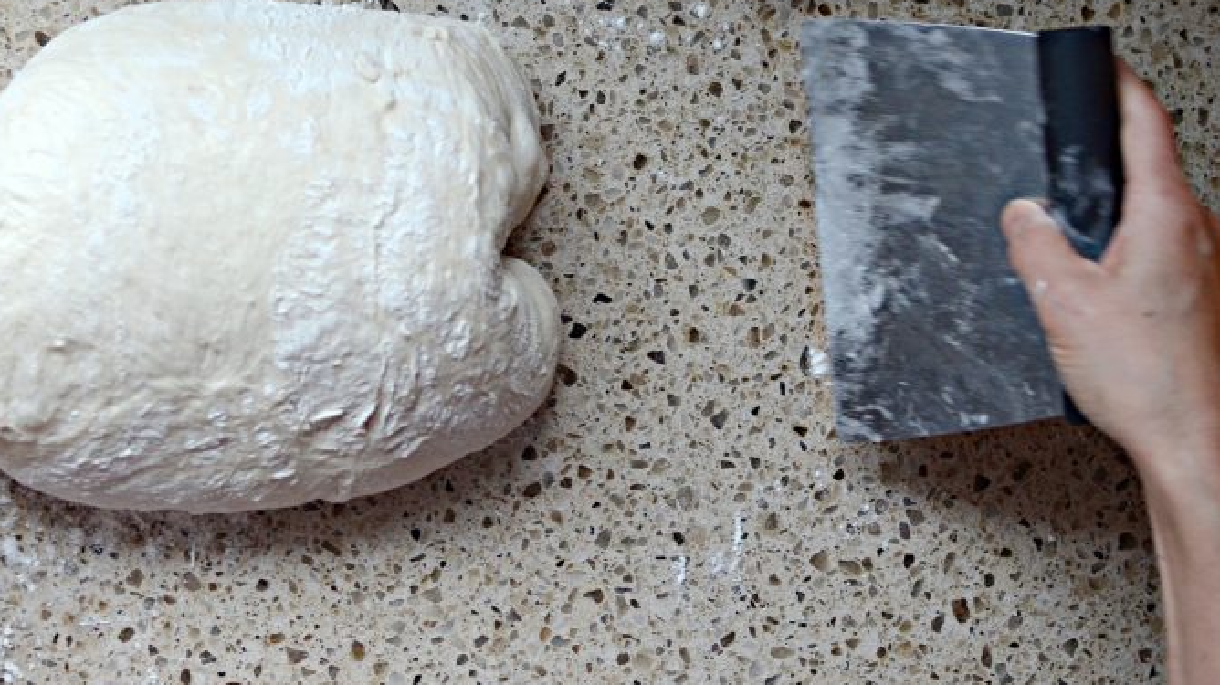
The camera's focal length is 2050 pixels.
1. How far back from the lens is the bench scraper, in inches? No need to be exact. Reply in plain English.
About 30in from the camera.
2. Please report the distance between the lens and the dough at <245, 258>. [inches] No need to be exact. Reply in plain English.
Approximately 29in.
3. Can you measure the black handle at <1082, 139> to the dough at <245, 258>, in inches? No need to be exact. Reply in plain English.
I'd say 12in.
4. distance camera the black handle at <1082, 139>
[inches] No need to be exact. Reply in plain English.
The depth is 30in.
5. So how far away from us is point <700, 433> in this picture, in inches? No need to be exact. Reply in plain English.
Somewhere near 32in.
